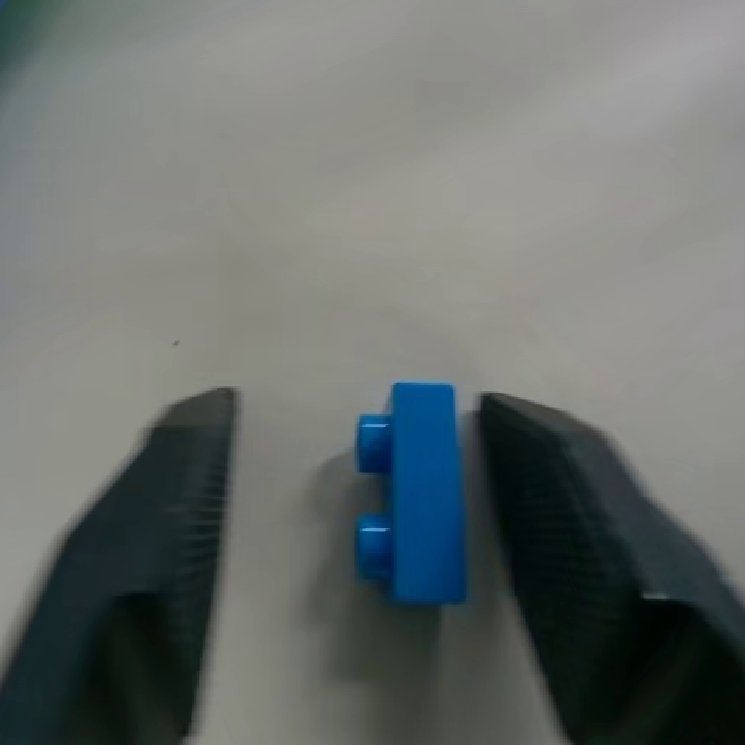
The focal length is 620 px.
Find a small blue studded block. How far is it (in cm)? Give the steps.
Position in the image: (426, 491)
Endpoints: (410, 382), (410, 604)
Size in pixels = 604 - 382 = 222 px
Physical size ≈ 3.4 cm
Depth = focal length × physical size / size in pixels = 620 × 3.4 / 222 = 9.5 cm
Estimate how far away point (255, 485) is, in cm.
10.4
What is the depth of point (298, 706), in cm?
9.0
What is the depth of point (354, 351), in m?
0.11
